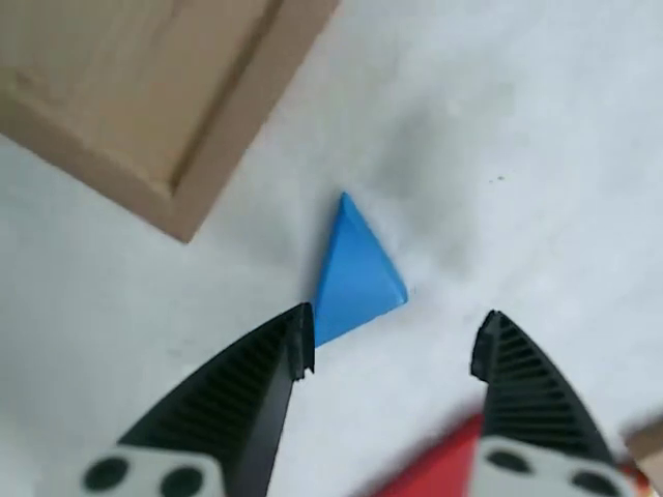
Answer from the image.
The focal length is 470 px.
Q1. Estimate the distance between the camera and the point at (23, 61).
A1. approximately 10.8 cm

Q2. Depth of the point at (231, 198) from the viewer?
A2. approximately 12.3 cm

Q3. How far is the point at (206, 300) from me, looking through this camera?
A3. approximately 14.0 cm

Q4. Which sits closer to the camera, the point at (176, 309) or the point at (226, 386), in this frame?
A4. the point at (226, 386)

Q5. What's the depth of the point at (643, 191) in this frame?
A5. approximately 11.7 cm

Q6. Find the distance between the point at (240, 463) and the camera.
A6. approximately 7.8 cm

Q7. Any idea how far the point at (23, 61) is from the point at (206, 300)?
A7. approximately 7.5 cm

